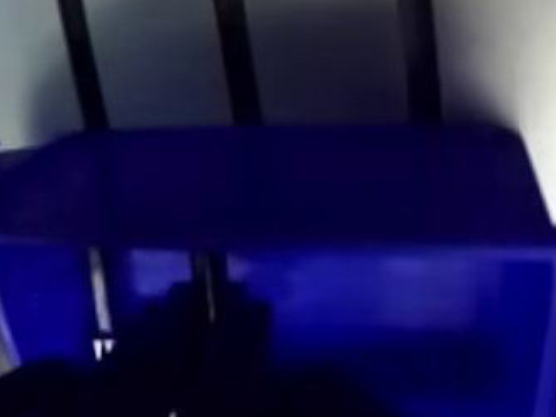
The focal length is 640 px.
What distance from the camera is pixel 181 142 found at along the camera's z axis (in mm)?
170

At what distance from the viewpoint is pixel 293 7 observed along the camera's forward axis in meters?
0.17

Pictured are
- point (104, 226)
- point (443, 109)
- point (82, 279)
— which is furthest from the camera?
point (82, 279)

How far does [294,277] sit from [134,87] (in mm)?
75

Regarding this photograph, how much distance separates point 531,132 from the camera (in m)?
0.16

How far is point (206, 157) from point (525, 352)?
0.288ft

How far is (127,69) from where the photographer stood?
0.602 ft

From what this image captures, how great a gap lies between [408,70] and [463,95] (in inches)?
0.63

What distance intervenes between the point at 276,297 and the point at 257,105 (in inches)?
2.30

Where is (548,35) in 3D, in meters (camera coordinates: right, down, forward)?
(0.069, -0.045, 0.150)

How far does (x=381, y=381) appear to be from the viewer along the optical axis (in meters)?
0.20

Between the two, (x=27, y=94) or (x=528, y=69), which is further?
(x=27, y=94)

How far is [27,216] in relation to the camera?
0.13 meters

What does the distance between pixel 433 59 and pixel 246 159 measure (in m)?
0.06

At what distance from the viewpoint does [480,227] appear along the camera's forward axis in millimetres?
104

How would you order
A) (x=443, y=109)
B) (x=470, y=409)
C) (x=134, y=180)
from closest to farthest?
1. (x=134, y=180)
2. (x=443, y=109)
3. (x=470, y=409)

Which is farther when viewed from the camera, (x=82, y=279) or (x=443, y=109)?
(x=82, y=279)

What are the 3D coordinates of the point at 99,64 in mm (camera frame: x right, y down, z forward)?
(-54, -44, 185)

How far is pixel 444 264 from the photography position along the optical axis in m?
0.18

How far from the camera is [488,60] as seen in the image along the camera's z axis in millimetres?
157

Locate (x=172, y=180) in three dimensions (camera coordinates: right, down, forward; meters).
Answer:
(-0.023, -0.006, 0.139)

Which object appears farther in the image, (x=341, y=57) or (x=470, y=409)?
(x=470, y=409)

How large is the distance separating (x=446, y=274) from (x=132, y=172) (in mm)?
92
